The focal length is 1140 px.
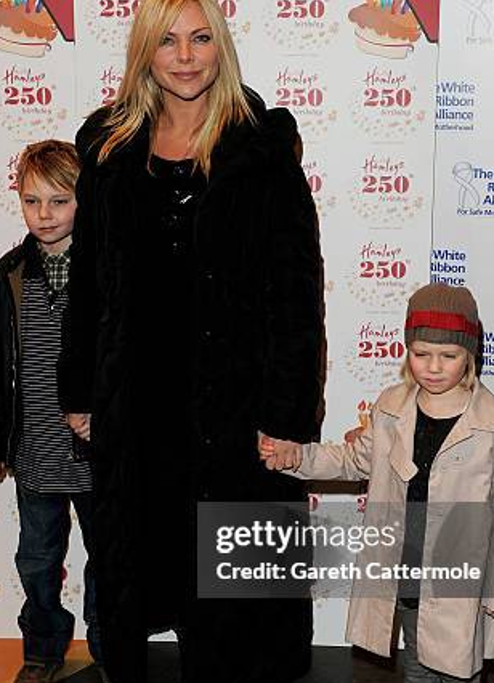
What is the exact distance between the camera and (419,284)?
3.62 metres

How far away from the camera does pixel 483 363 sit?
3724 millimetres

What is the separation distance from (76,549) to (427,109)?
1.82 meters

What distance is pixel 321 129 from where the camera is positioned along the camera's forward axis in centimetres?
355

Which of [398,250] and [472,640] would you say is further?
[398,250]

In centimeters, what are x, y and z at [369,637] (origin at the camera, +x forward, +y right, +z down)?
(283, 31, 74)

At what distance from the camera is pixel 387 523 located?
9.29ft

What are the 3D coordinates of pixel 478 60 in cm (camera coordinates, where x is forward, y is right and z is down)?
(355, 71, -86)

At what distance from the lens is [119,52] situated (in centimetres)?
355

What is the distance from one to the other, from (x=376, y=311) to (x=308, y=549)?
0.80 meters

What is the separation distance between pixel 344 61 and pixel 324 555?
161 cm

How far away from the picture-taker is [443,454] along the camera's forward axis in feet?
8.89

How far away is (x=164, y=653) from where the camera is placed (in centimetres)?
378

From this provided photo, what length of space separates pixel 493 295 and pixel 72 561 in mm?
1641

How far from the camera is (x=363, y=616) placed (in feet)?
9.36

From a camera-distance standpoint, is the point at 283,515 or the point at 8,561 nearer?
the point at 283,515

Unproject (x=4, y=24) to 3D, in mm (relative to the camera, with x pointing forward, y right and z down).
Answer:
(3554, -748, -974)

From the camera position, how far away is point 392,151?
3.55 m

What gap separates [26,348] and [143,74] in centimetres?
87

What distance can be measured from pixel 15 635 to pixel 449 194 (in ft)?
6.78

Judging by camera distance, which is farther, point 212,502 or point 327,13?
point 327,13
